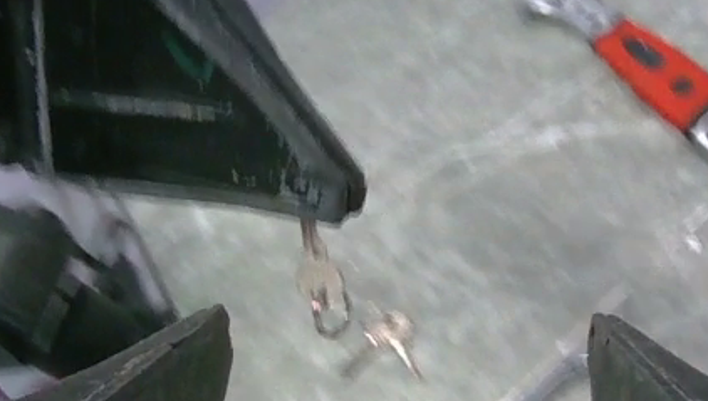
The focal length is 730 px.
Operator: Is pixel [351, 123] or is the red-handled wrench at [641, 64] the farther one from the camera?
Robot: pixel [351, 123]
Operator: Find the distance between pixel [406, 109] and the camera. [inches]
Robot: 21.1
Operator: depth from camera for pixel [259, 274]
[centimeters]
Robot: 51.4
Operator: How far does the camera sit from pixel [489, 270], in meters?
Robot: 0.411
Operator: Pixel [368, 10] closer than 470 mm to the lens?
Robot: No.
